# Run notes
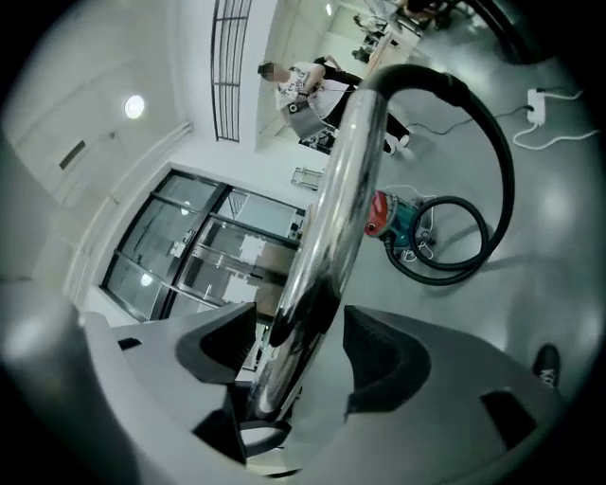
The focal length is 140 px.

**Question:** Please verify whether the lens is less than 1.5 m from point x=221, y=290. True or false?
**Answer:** false

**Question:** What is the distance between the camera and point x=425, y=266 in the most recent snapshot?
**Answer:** 0.7 m

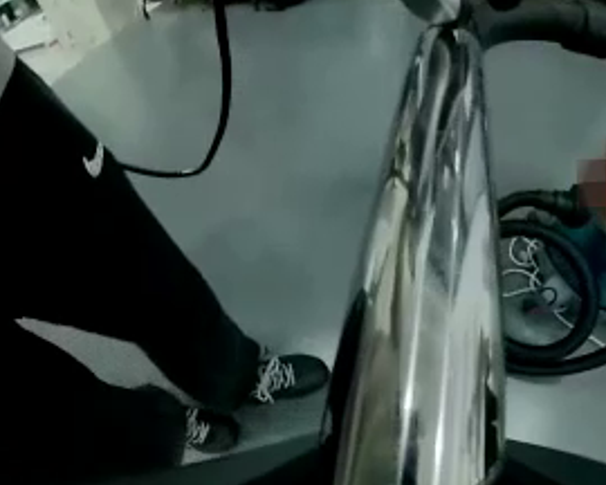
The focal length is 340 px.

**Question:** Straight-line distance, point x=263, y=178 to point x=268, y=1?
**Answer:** 1.7 m

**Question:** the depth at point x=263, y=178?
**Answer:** 1.2 m

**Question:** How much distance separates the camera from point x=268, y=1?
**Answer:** 2.2 m

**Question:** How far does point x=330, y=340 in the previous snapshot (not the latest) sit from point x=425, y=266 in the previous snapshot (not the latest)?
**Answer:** 1.3 m

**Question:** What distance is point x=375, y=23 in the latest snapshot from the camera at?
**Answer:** 1.8 m

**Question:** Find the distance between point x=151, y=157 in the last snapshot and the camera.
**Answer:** 1.4 m

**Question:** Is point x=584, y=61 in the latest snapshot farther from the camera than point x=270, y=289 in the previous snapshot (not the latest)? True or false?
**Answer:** false

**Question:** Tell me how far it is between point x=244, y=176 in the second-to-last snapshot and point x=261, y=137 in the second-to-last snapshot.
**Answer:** 1.6 m

